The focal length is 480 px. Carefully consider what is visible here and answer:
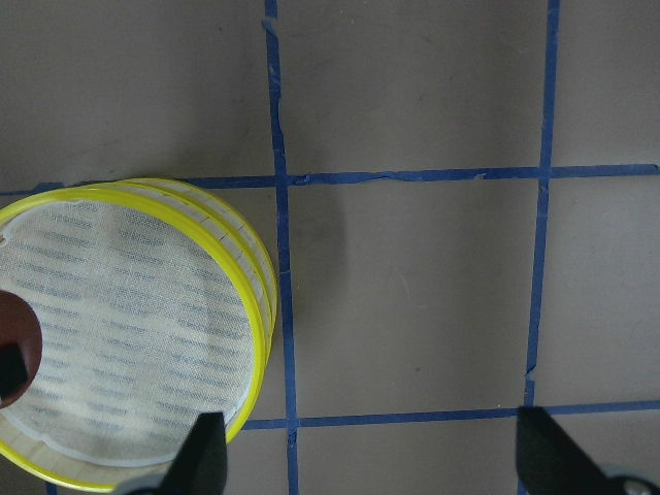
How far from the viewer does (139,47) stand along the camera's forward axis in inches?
15.61

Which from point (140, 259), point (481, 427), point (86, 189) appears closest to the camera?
point (86, 189)

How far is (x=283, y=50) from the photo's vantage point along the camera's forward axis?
40.1cm

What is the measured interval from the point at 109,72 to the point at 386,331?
0.333m

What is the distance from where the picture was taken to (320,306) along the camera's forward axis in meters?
0.449

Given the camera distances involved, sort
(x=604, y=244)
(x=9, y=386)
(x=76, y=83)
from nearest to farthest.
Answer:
(x=9, y=386) < (x=76, y=83) < (x=604, y=244)

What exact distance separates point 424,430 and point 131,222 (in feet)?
1.114

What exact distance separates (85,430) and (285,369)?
17.4 centimetres

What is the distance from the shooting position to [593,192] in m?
0.436

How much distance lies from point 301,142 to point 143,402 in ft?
0.810

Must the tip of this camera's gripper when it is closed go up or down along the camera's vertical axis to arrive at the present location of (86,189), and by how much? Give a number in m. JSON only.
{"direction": "up", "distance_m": 0.095}

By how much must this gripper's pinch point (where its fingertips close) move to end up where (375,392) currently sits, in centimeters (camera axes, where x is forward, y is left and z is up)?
(31.0, -3.1, -8.4)

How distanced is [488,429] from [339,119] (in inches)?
13.29

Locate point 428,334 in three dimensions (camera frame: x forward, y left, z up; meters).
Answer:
(0.459, -0.092, -0.083)

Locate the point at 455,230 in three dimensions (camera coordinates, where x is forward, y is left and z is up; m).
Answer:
(0.439, -0.113, 0.016)

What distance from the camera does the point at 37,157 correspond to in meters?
0.412

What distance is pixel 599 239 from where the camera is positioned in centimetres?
44.6

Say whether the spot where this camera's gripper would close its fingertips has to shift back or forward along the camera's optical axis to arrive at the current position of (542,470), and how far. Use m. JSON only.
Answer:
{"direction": "back", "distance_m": 0.032}

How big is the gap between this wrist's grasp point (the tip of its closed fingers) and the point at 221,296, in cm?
21.6

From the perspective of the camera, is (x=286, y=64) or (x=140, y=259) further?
(x=286, y=64)

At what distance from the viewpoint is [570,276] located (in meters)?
0.452

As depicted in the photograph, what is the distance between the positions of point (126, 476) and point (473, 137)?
0.393 m

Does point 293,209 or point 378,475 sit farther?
point 378,475

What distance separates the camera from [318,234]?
1.427ft

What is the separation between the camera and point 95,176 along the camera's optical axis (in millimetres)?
417

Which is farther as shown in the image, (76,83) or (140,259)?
(76,83)

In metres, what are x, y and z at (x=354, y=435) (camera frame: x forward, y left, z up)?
(0.479, -0.022, -0.188)
